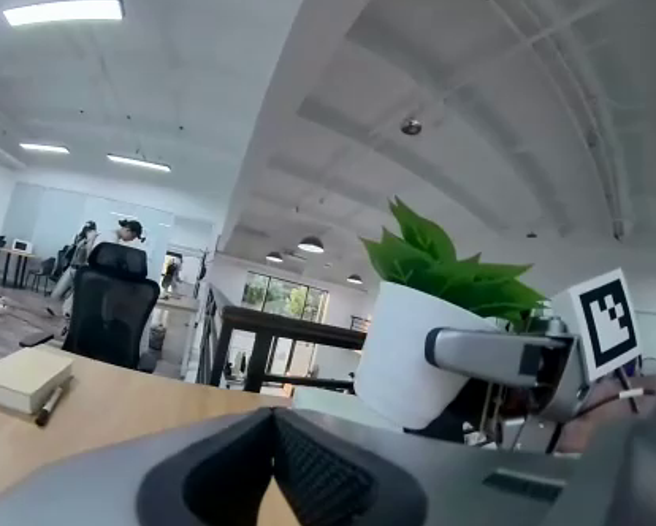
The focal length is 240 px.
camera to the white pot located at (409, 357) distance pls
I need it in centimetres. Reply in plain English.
In this image, the depth of the white pot located at (409, 357) is roughly 16.7 cm.
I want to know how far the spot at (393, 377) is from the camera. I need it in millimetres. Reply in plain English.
From the lens, the spot at (393, 377) is about 172 mm away.
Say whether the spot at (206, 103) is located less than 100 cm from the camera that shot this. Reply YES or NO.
NO
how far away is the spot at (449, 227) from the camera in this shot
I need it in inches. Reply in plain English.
Relative to the camera, the spot at (449, 227) sits at a depth of 218.1 in.
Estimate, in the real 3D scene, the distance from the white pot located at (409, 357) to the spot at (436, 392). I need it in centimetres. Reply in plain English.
The direct distance between the white pot located at (409, 357) and the spot at (436, 392) works out to 4.0 cm.
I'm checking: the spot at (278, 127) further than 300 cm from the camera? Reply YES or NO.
NO
